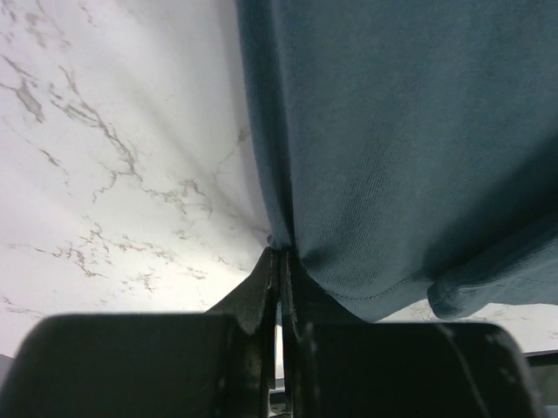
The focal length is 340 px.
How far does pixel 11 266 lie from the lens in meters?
0.168

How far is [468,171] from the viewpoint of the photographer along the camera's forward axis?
0.393 ft

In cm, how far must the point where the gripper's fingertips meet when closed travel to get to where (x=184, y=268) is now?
5.1

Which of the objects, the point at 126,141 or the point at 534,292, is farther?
the point at 534,292

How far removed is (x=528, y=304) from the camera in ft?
0.601

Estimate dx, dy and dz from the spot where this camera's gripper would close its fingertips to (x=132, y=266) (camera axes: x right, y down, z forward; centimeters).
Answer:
(-7.3, 0.9, 1.7)

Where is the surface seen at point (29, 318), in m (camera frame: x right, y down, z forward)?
(-0.162, 0.068, 0.214)

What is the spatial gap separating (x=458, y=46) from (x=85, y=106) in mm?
105

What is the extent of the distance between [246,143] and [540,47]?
0.083 metres

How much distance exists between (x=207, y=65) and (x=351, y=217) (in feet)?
0.242

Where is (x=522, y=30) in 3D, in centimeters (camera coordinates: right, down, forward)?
(5.9, -4.5, 8.4)

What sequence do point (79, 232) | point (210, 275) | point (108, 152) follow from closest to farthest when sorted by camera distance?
point (108, 152) → point (79, 232) → point (210, 275)

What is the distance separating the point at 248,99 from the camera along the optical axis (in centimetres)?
9.6

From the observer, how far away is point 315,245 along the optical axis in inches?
5.52

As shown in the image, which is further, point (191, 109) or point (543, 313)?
point (543, 313)

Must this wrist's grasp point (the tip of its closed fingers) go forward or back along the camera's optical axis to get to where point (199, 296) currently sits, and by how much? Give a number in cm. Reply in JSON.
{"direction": "forward", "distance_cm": 3.8}

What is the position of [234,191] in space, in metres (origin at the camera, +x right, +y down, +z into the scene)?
(-0.018, -0.007, 0.125)

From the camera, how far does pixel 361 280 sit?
159 millimetres

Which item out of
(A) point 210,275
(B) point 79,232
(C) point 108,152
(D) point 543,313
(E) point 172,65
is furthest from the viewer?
(D) point 543,313

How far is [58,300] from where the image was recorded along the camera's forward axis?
0.195 metres

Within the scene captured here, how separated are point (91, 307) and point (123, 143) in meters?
0.137

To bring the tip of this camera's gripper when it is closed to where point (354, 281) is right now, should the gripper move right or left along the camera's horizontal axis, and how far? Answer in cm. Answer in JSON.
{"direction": "right", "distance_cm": 3.4}

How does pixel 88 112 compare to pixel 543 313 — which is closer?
pixel 88 112

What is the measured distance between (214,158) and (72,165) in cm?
5.0

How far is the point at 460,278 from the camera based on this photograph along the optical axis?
156 millimetres

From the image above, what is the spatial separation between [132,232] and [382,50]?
0.387 ft

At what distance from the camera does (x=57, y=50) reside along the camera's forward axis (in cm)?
8.8
